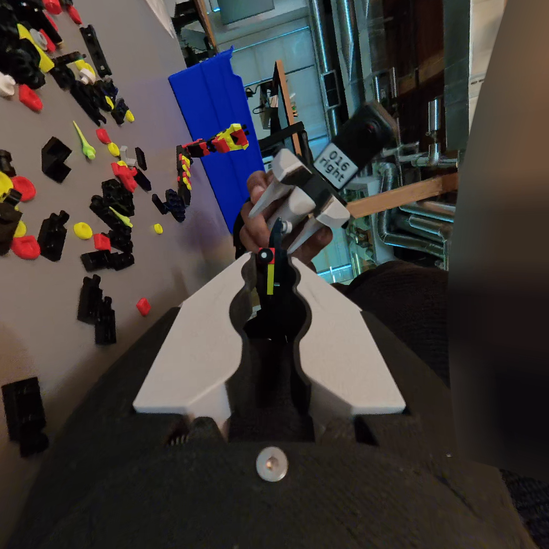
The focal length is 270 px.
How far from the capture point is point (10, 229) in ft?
0.292

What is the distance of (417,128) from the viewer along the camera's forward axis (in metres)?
3.848

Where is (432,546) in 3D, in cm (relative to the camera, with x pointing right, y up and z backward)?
(2.4, -4.2, -3.9)

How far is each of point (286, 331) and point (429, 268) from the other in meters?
0.205

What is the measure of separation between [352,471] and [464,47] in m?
3.132

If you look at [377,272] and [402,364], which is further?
[377,272]

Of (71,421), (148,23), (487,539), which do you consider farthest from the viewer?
(148,23)

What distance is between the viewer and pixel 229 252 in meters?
0.486

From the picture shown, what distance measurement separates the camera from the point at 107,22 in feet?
0.775

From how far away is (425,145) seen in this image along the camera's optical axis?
12.387 feet

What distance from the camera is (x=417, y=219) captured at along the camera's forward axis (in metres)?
3.172

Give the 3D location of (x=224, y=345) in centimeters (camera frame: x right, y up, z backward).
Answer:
(-1.5, -2.2, -8.0)

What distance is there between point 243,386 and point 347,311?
0.045 meters

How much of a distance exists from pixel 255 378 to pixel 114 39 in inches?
13.38

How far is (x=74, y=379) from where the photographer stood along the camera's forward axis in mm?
101

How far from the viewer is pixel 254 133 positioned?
0.440 m

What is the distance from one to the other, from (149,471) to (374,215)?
15.615ft

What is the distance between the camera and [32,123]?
0.393 feet

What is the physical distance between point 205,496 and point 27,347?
0.083m

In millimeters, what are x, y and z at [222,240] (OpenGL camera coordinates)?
(-89, 56, -457)

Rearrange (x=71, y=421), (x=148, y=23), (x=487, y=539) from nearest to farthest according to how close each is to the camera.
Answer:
(x=487, y=539) < (x=71, y=421) < (x=148, y=23)

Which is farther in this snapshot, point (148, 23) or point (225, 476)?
point (148, 23)
